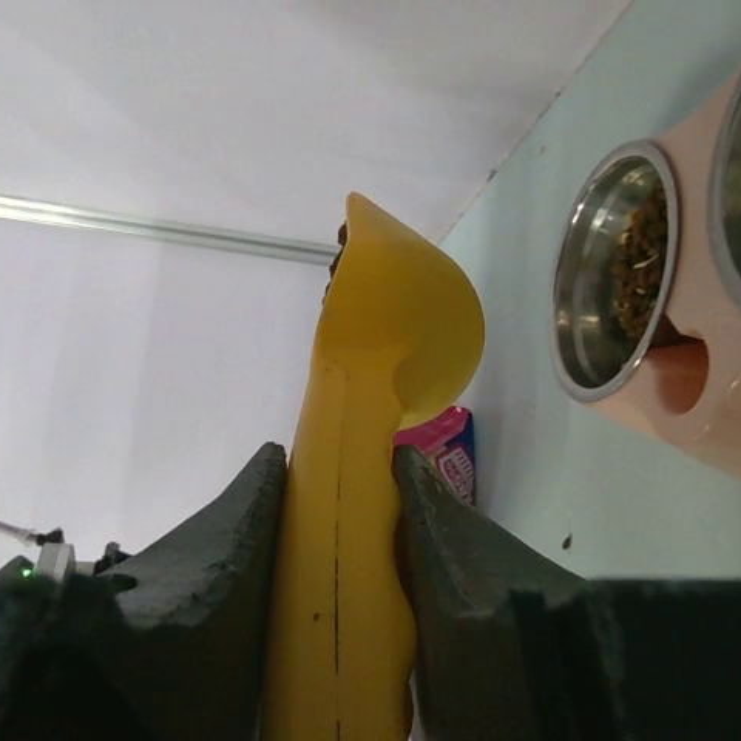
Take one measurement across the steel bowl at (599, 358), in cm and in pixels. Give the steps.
Actual size ≈ 13.0 cm
Opposite edges: (579, 400), (649, 142)
Size in pixels = sqrt((649 - 579)^2 + (400 - 142)^2) = 267 px
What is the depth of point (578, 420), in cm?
46.5
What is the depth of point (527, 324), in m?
0.587
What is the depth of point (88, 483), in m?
1.092
